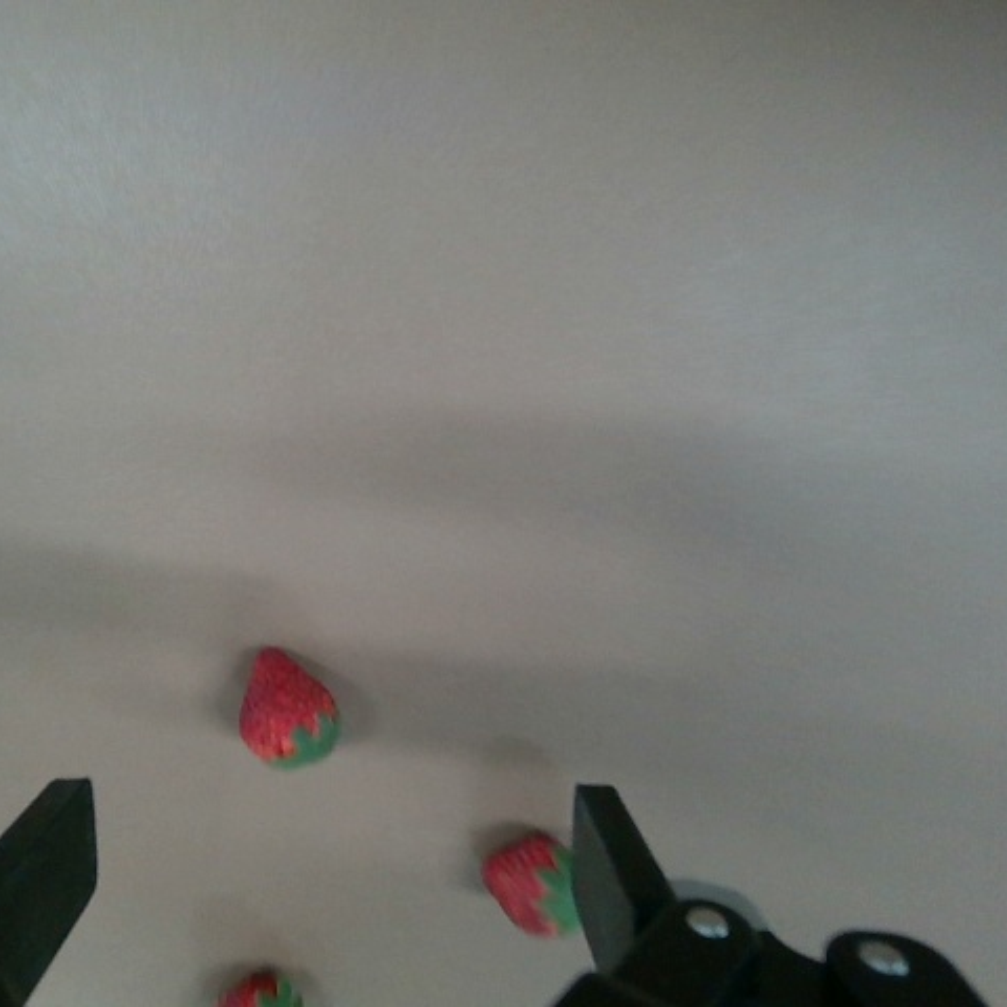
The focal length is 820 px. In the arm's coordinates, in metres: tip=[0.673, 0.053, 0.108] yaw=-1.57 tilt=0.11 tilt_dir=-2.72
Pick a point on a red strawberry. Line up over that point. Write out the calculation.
Red strawberry: pixel (290, 714)
Where the gripper would land: (345, 618)
Gap right in the image ≈ -0.018 m
Gap up in the image ≈ -0.023 m
Image right, in the arm's axes = (cos(yaw), sin(yaw)) = (cos(-1.57), sin(-1.57)) = (0.001, -1.000)
Image up, in the arm's axes = (-sin(yaw), cos(yaw)) = (1.000, 0.001)
Move = gap right × image right + gap up × image up = -0.018 × (0.001, -1.000) + (-0.023) × (1.000, 0.001) = (-0.023, 0.018) m
Target = tip + move = (0.673, 0.053) + (-0.023, 0.018) = (0.650, 0.071) m
Distance to move = √((-0.023)² + 0.018²) = 0.029 m
Already lined up (within 0.02 m)? 0.029 ≥ 0.02, so no
